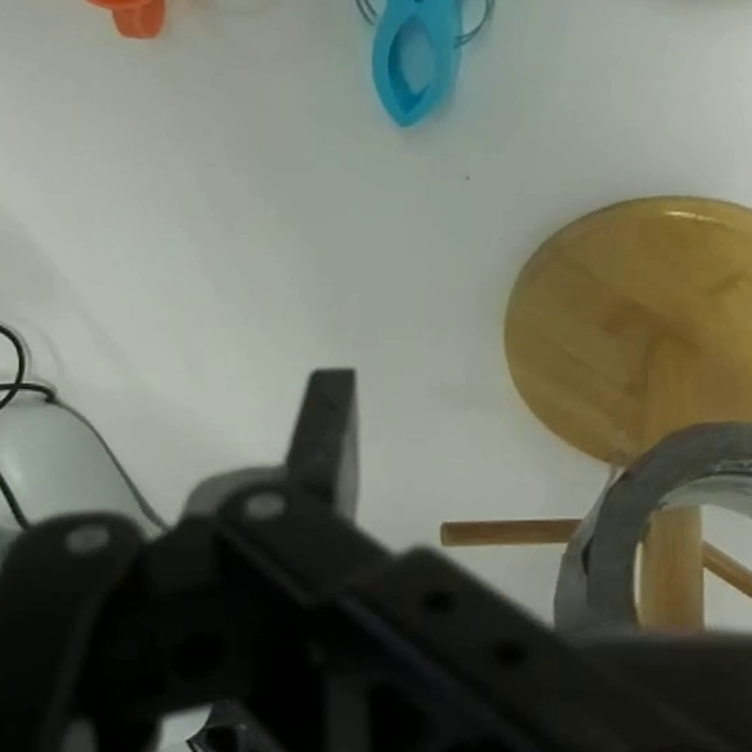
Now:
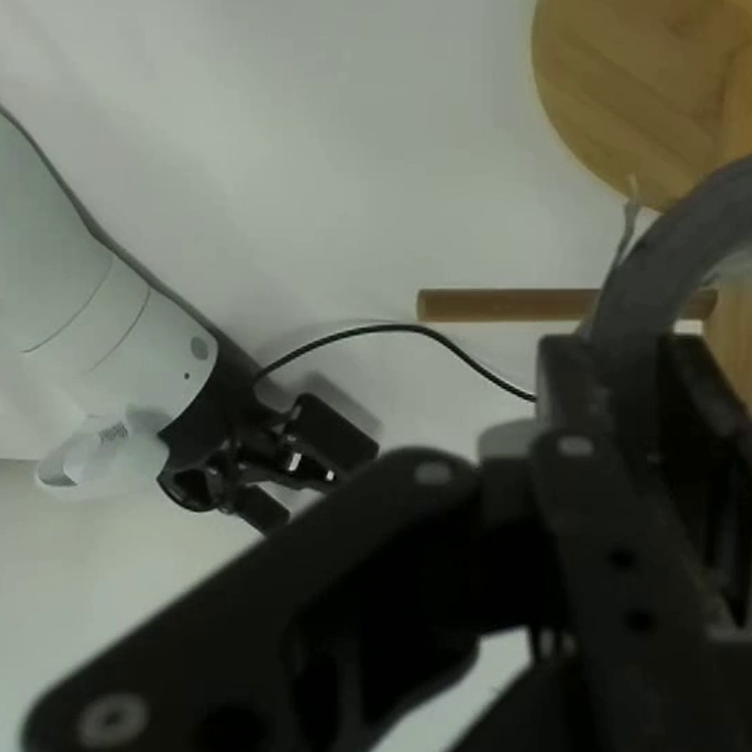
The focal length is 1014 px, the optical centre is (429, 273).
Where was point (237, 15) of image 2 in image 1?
[280, 334]
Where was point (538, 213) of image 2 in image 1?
[522, 473]
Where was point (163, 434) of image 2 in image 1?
hidden
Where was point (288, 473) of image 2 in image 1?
hidden
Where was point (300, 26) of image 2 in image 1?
[329, 340]
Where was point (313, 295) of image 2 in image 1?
hidden
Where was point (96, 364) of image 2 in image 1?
hidden
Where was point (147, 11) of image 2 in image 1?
[210, 334]
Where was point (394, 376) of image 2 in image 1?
hidden
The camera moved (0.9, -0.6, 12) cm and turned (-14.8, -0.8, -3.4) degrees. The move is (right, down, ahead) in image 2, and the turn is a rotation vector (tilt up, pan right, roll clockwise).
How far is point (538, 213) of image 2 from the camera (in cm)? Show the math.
In image 1: (522, 473)
Lens distortion: small
With the camera's turn undone = (522, 473) rotated by (14.8, 0.8, 3.4) degrees = (530, 214)
Parallax in x = 530 - 538 = -8 px, too small to triangulate
Depth by eye ≈ 45.1 cm
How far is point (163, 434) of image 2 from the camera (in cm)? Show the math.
In image 1: hidden, so can't triangulate
Depth by eye ≈ 54.7 cm
